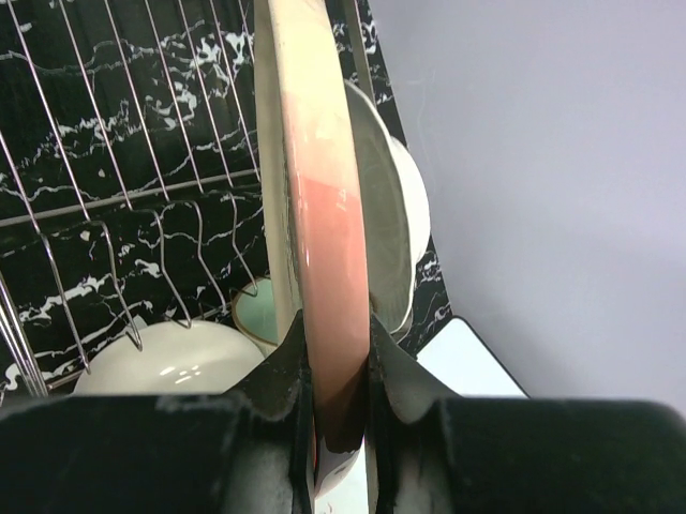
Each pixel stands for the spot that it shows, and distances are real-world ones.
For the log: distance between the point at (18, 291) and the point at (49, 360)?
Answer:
5.2 cm
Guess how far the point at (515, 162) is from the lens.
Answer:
54.0 cm
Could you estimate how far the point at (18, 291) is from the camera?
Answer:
27.9 cm
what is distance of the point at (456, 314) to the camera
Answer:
73.0 cm
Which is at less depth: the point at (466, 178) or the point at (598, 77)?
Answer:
the point at (598, 77)
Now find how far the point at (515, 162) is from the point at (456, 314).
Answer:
29.2 cm
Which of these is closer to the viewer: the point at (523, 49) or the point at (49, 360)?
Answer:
the point at (49, 360)
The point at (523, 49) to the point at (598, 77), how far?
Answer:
8.6 cm
